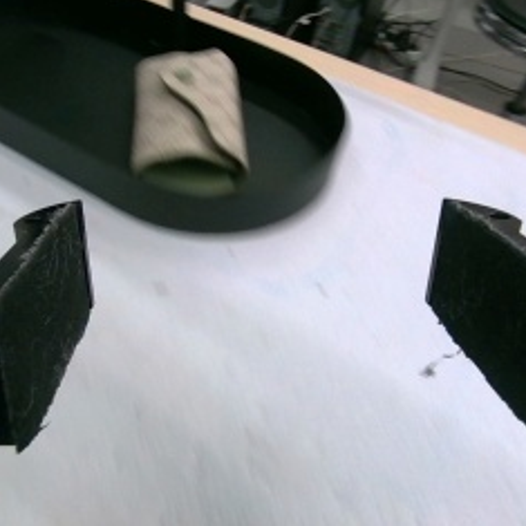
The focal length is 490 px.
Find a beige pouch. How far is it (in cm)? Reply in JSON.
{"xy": [191, 151], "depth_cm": 24.6}
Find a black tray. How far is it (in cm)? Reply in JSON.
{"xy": [25, 57], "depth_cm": 33.8}
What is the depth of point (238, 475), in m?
0.174
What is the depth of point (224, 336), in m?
0.211
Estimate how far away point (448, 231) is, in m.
0.106
